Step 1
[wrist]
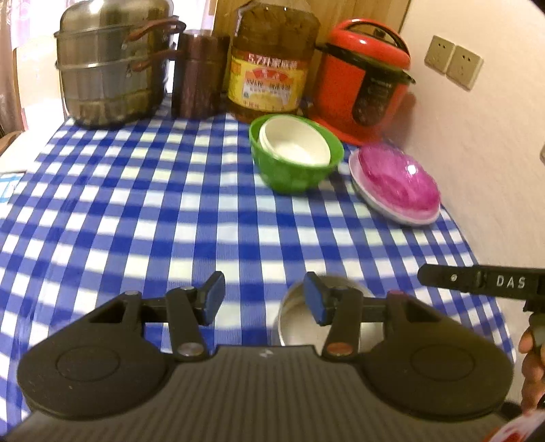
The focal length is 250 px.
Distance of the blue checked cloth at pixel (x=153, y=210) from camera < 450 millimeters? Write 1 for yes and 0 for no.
1

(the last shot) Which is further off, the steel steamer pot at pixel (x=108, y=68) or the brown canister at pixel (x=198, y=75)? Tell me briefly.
It's the brown canister.

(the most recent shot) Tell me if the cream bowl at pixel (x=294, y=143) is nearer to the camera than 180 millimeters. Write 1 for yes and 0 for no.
0

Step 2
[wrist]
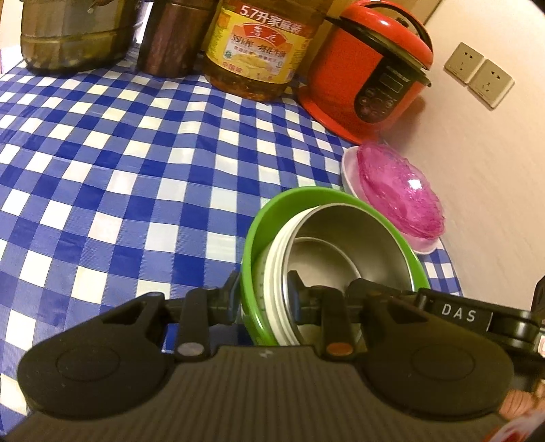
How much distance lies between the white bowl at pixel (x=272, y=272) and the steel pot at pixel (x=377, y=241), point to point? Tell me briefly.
94 millimeters

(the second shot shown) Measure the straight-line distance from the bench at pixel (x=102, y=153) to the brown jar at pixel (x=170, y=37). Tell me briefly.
Straight line: 243 millimeters.

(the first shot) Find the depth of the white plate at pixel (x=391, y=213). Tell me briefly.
Depth: 368 millimeters.

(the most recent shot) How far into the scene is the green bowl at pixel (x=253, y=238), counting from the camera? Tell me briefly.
Depth: 135 millimeters.

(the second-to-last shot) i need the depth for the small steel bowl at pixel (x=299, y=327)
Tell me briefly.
It's 245 millimeters away.

